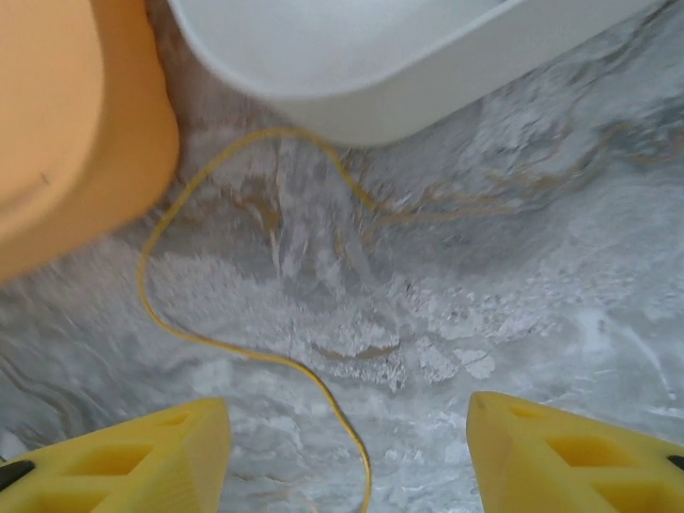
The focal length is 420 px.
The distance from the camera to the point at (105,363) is 0.22m.
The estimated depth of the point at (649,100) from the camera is 0.16m.
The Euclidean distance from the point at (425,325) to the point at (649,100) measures 0.13m.
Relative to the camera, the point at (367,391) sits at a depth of 0.18m.
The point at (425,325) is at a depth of 0.18m.
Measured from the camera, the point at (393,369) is 0.18m away.
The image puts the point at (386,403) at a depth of 0.18m.
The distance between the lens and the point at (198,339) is 0.21m.
